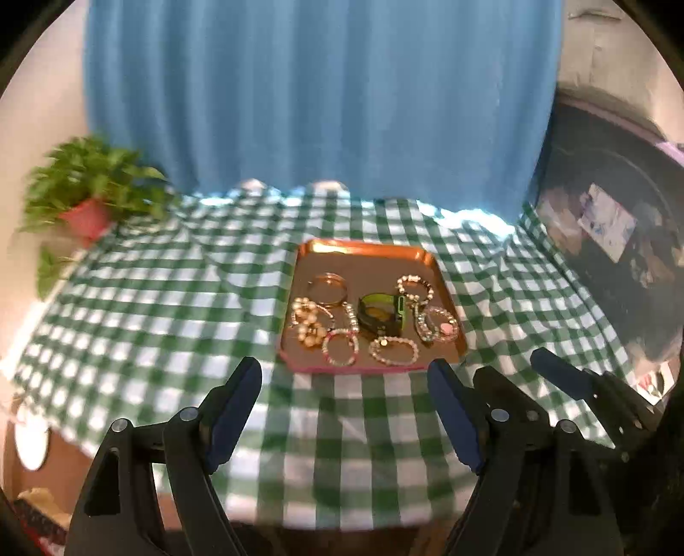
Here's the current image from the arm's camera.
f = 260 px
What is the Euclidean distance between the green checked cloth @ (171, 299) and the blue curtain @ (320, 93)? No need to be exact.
52 centimeters

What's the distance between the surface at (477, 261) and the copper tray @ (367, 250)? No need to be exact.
23 centimeters

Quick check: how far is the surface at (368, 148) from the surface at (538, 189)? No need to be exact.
52 centimeters

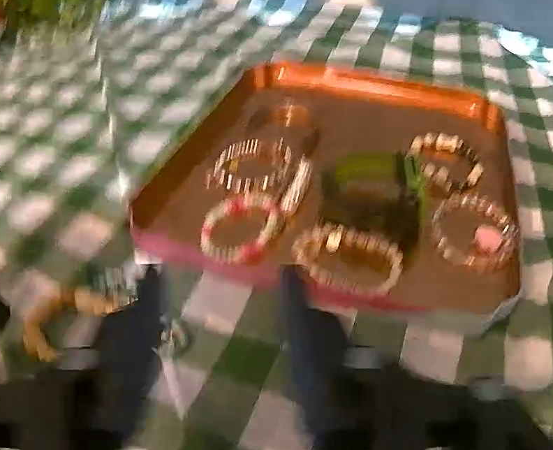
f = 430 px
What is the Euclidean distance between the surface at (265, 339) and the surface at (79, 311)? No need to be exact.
11 centimeters

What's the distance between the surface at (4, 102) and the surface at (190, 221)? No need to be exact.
35 centimeters

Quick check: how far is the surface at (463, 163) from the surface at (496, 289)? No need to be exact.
12 centimeters

